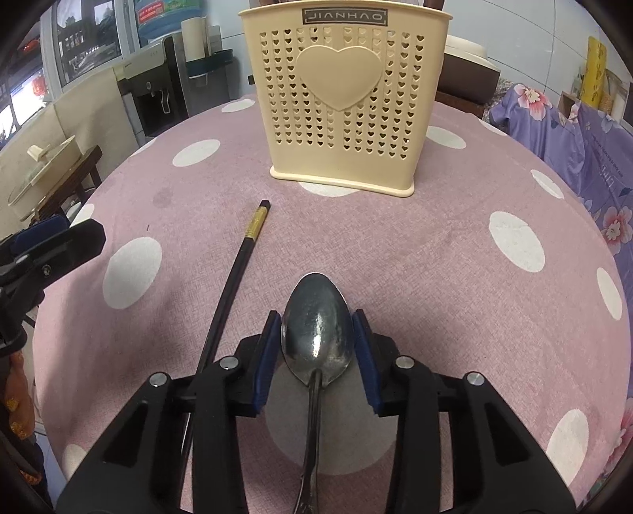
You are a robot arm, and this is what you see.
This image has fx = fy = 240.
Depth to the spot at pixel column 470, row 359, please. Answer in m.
It's roughly 0.109 metres from the lens.

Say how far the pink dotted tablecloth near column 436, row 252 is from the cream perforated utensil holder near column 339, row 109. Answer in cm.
About 12.3 centimetres.

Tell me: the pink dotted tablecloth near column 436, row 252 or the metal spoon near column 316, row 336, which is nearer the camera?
It looks like the metal spoon is nearer.

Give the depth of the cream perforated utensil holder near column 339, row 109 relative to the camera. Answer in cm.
15.1 centimetres, roughly.

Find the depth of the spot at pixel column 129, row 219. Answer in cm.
The camera is 19.8 centimetres from the spot at pixel column 129, row 219.

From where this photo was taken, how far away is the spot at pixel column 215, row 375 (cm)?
Roughly 7.0 centimetres.

